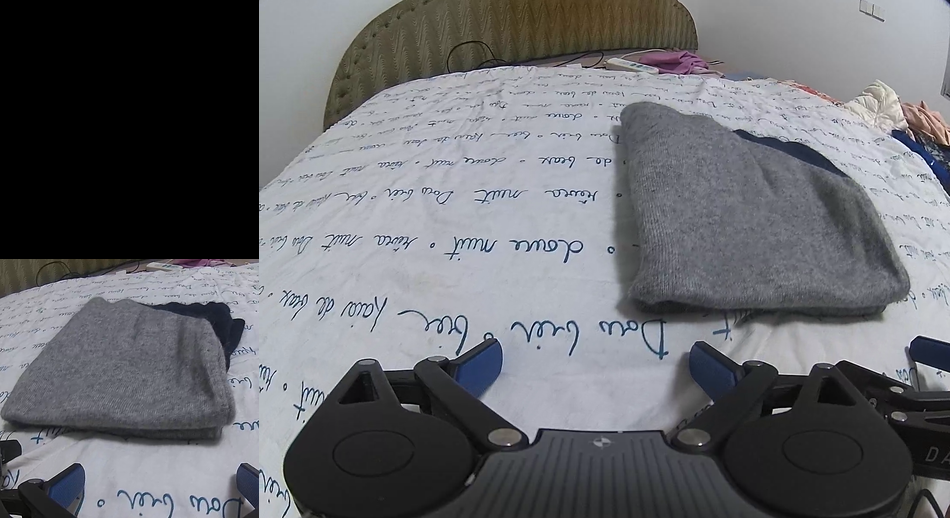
- Camera distance of pixel column 118, row 291?
[A] 82.8 cm
[B] 38.3 cm
[C] 56.4 cm
- C
- Which is further into the scene, pixel column 78, row 487 or pixel column 115, row 331?
[A] pixel column 78, row 487
[B] pixel column 115, row 331
- B
- does the camera sit more than 200 cm from pixel column 31, row 273
[A] Yes
[B] No
- B
